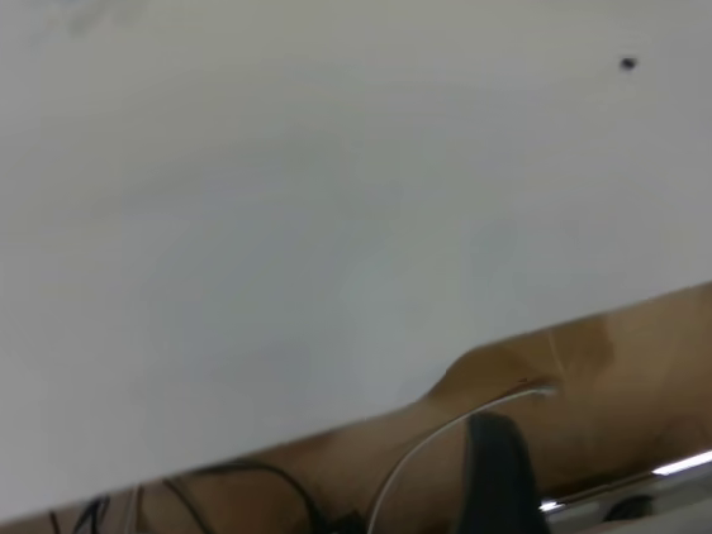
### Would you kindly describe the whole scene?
A large, pale, mostly plain surface fills most of the blurry view, with a small dark spot near the upper right. Below its slanted edge is a brown area with several dark cables and a thin, pale, curved cord. A dark object and a shiny metallic-looking item are at the bottom towards the right.

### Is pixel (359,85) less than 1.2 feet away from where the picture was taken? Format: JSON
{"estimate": false}

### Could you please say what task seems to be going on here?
No clear task is visible.

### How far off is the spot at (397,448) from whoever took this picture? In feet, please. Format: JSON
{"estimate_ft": 5.0}

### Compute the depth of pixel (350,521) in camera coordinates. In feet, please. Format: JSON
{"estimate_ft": 4.8}

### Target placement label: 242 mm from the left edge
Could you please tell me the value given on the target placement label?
242 mm

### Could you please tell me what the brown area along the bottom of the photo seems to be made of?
It looks like it could be wood or cardboard, though the blur makes it hard to be certain.

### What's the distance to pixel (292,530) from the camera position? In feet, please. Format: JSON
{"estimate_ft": 4.9}

